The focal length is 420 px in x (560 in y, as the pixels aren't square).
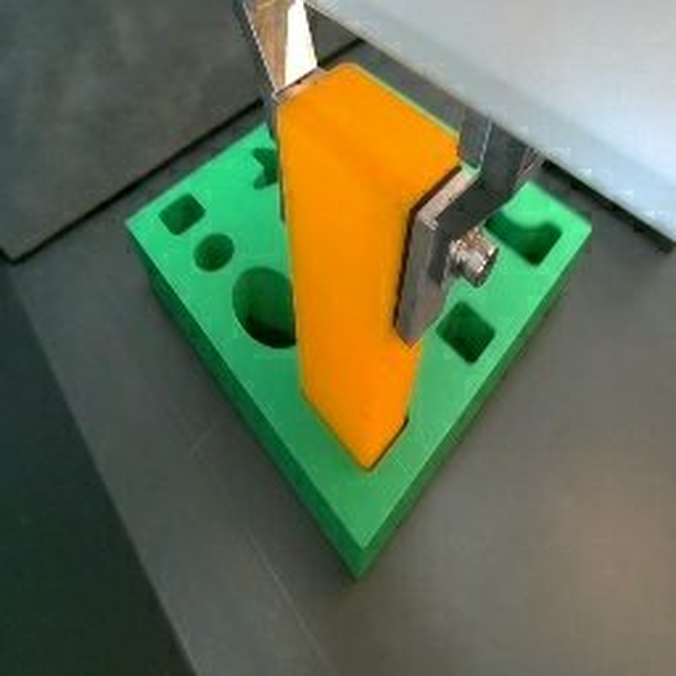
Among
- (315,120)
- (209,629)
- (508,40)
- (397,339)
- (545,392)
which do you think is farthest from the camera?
(545,392)

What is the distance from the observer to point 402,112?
12.3 centimetres

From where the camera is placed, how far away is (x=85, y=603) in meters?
0.215

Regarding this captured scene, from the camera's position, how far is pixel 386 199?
0.359 ft

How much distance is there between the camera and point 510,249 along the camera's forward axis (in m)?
0.298

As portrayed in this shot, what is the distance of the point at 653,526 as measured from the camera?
0.784ft

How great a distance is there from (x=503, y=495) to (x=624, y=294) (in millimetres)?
171

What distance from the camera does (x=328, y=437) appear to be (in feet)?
0.707

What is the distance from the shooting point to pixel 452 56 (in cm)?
7.3

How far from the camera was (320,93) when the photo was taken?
0.423ft

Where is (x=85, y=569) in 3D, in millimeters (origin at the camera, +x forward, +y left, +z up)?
(222, 133, -93)

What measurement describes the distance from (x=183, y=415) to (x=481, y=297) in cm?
20.1

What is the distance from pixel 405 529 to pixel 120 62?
14.41 inches

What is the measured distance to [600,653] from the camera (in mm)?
211

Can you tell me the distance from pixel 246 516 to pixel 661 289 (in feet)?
1.094

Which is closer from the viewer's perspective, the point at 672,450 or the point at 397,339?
the point at 397,339

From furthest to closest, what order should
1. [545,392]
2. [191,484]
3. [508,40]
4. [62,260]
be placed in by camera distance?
1. [62,260]
2. [545,392]
3. [191,484]
4. [508,40]

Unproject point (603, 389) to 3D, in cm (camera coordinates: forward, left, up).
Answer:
(28.0, -18.6, -2.5)

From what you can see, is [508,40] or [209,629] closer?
[508,40]

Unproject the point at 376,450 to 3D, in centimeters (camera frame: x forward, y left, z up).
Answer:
(19.8, -2.2, -3.9)

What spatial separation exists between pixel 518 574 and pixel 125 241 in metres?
0.342

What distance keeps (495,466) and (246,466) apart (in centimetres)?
15.5

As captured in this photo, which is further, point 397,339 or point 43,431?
point 43,431
